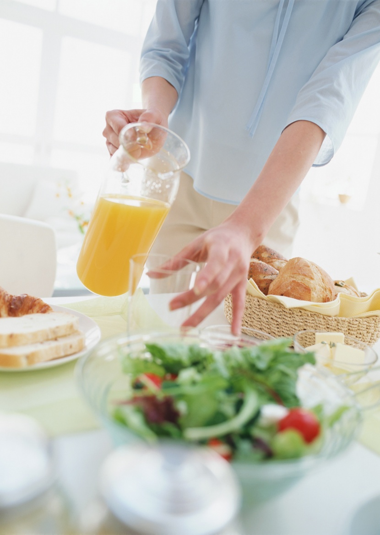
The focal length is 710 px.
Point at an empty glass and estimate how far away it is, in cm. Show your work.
Position in the image: (158, 291)
Edges: (144, 328), (170, 257)
Span in pixels = sqrt((170 - 144)^2 + (328 - 257)^2) = 76 px
Actual span: about 9.3 cm
Depth = focal length * actual span / span in pixels = 710 * 9.3 / 76 = 86.9 cm
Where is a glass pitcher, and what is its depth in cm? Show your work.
Position in the image: (131, 204)
Edges: (94, 293), (163, 127)
Span in pixels = sqrt((163 - 94)^2 + (293 - 127)^2) = 180 px
Actual span: about 25.9 cm
Depth = focal length * actual span / span in pixels = 710 * 25.9 / 180 = 102.2 cm
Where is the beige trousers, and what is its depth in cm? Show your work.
Position in the image: (214, 214)
Edges: (166, 218), (297, 226)
Span in pixels = sqrt((297 - 166)^2 + (226 - 218)^2) = 131 px
Actual span: about 27.3 cm
Depth = focal length * actual span / span in pixels = 710 * 27.3 / 131 = 148.0 cm
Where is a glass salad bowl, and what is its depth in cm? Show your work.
Position in the image: (223, 377)
Edges: (78, 366), (355, 430)
Span in pixels = sqrt((355 - 78)^2 + (430 - 366)^2) = 284 px
Actual span: about 29.0 cm
Depth = focal length * actual span / span in pixels = 710 * 29.0 / 284 = 72.5 cm
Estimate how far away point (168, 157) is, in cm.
99.8
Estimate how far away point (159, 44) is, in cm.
137.2
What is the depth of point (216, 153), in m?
1.39
